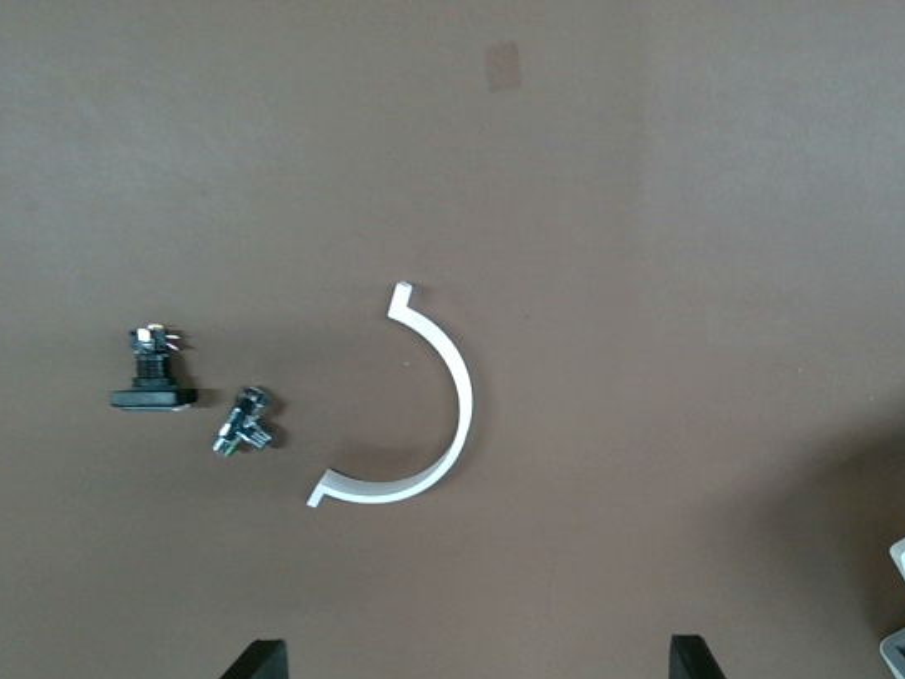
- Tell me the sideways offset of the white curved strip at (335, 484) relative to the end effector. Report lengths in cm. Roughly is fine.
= left by 14
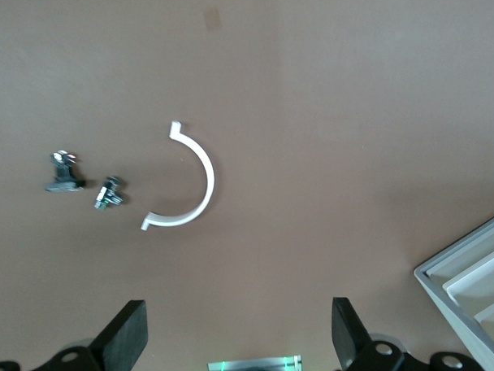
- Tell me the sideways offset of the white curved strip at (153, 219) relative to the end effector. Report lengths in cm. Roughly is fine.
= left by 18
